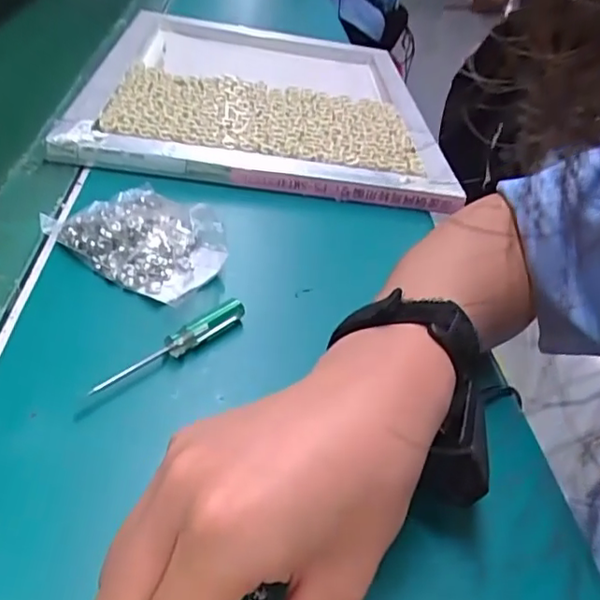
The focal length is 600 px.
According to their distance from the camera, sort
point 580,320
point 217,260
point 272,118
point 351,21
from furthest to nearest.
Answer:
1. point 351,21
2. point 272,118
3. point 217,260
4. point 580,320

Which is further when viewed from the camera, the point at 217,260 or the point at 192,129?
the point at 192,129

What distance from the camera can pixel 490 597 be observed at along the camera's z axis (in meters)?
0.268

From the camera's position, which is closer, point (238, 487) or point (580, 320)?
point (238, 487)

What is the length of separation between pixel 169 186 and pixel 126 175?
0.120 ft

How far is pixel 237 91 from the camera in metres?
0.638

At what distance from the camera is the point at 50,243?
1.354 ft

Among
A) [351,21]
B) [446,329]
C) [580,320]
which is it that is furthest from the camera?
[351,21]

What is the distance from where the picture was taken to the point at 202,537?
17.8 cm

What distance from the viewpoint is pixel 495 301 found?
368mm

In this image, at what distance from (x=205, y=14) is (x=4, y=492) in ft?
4.449

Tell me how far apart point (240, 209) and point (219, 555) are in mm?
385

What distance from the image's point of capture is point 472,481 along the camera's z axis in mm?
270

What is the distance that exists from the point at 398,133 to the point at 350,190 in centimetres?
12.7

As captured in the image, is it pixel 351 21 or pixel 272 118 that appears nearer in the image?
pixel 272 118

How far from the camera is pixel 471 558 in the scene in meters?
0.276

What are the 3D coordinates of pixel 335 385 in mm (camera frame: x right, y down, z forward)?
(14, 33, 234)

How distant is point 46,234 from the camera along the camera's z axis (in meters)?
0.419

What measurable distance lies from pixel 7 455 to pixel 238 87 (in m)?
0.470

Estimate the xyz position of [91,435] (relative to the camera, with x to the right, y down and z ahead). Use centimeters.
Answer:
(-10.6, 6.9, 30.6)

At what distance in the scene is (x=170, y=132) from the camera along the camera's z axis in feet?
1.761

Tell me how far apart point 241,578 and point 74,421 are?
0.547 ft

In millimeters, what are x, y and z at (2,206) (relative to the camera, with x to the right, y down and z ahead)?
(-219, -69, 442)
